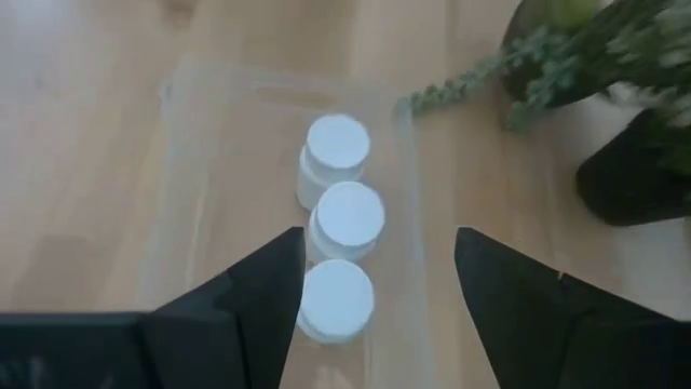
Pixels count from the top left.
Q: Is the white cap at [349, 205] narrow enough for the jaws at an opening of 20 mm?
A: No
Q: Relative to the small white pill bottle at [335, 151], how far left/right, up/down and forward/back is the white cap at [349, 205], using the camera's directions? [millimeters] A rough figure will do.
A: Right: 7 mm, down: 29 mm, back: 10 mm
